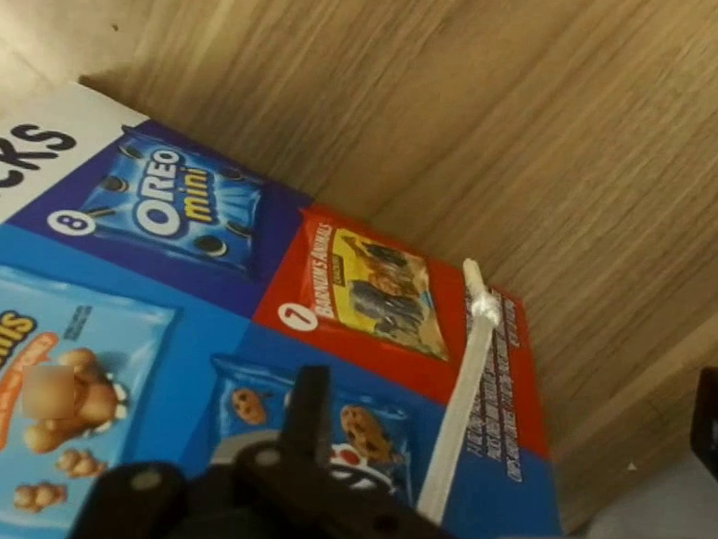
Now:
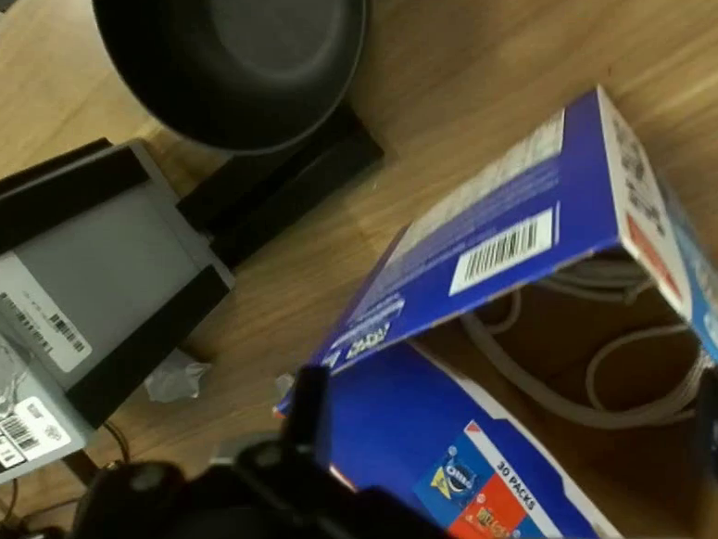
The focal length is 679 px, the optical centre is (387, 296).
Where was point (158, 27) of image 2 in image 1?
out of view
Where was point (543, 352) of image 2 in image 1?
hidden
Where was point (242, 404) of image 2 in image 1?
out of view
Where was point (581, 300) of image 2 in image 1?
hidden
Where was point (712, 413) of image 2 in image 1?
on the gripper
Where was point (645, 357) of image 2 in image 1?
hidden
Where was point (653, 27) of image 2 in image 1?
out of view
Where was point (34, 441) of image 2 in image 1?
out of view
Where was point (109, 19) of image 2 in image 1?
out of view
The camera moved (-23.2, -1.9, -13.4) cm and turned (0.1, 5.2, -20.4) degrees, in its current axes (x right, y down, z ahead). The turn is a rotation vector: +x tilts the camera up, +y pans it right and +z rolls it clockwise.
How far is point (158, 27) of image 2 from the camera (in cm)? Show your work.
In image 1: out of view, so can't triangulate
Depth ≈ 43.9 cm
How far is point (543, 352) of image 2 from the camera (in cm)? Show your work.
In image 1: hidden, so can't triangulate
Depth ≈ 51.0 cm
